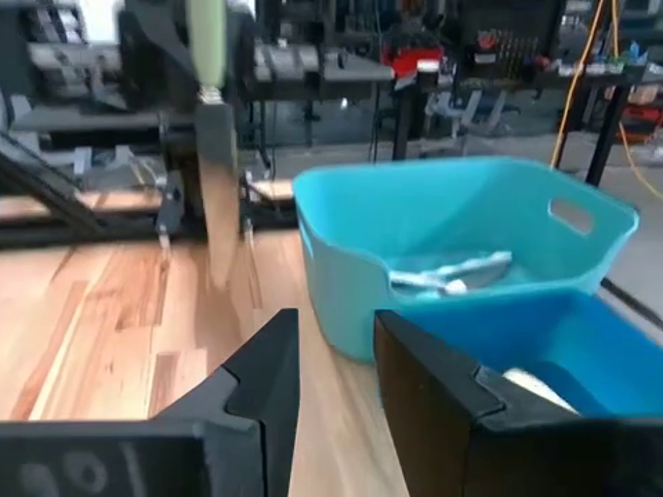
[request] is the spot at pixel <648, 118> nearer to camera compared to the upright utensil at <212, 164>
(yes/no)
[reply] no
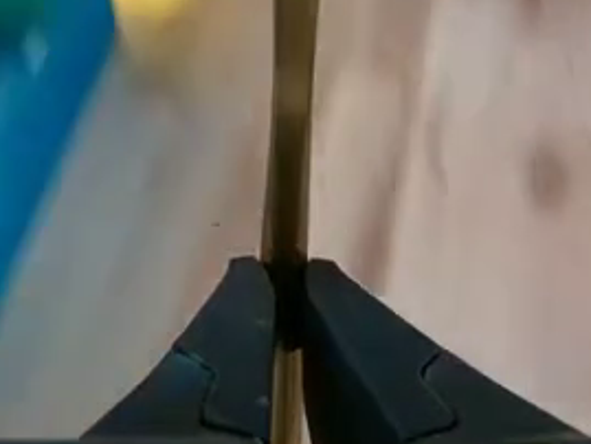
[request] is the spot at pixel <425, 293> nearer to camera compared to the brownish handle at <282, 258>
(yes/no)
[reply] no
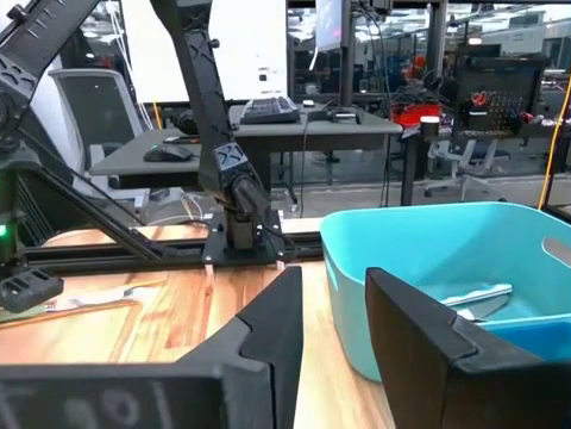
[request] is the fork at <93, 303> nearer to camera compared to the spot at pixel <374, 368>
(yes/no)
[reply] no
